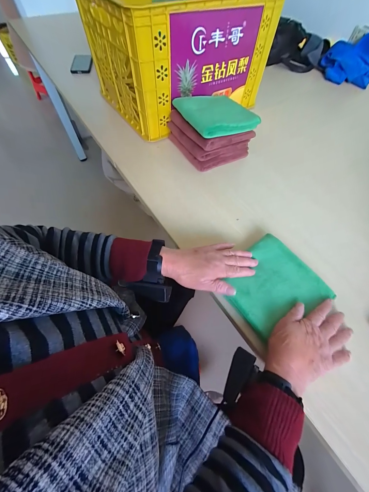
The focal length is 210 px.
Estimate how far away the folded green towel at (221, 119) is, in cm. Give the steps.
Edge pixels: (172, 100), (260, 122)
Real span ≈ 23.5 cm
Span in the image = √((260 - 172)² + (122 - 100)²) = 91 px
Distance from the camera = focal length · real span / span in the image = 210 · 23.5 / 91 = 54.2 cm
